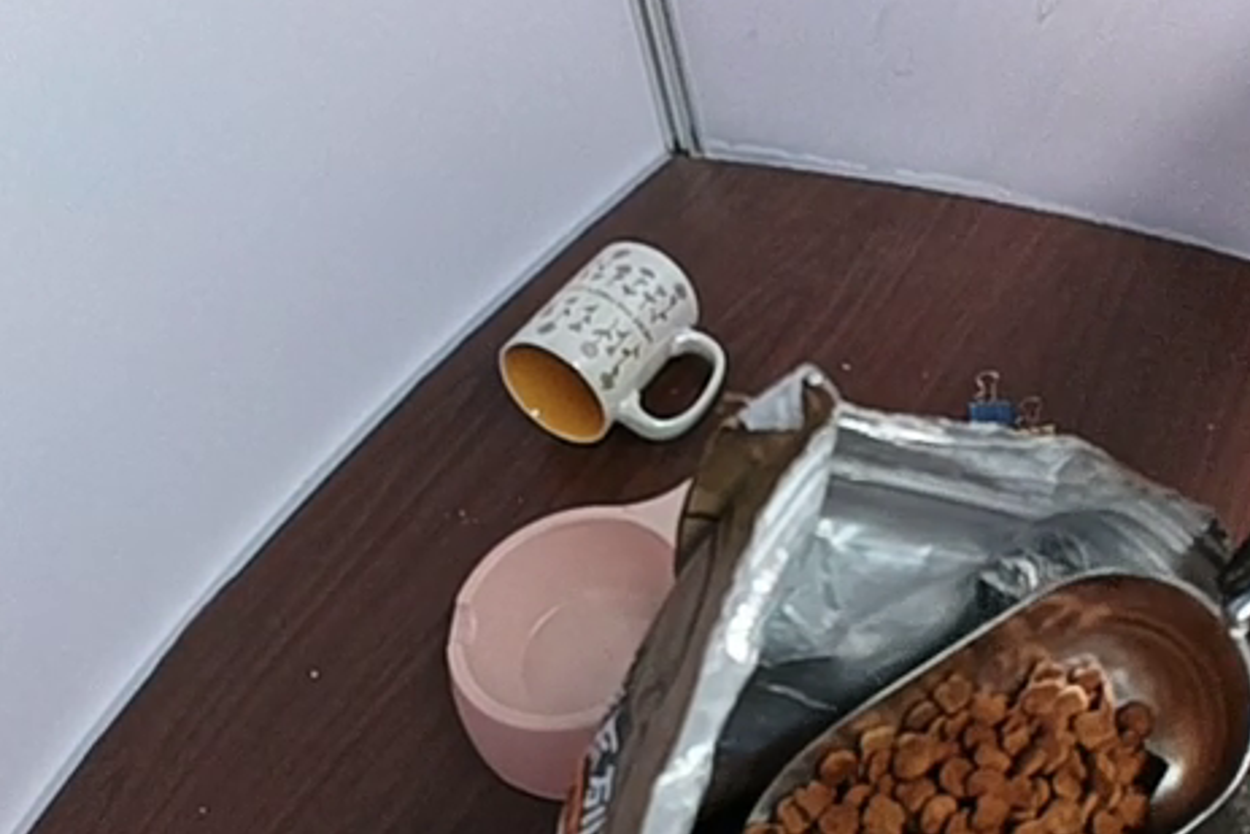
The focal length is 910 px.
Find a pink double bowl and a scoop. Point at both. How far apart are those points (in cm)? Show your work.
Pink double bowl: pixel (552, 611), depth ≈ 50.4 cm
Scoop: pixel (1170, 651), depth ≈ 17.5 cm
Gap across the image ≈ 19.7 cm
Depth gap = 50.4 − 17.5 = 32.9 cm
Straight-line distance = √(gap across the image² + depth gap²) = √(19.7² + 32.9²) = 38.3 cm
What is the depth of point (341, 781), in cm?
46.5
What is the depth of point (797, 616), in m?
0.175
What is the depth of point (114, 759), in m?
0.500
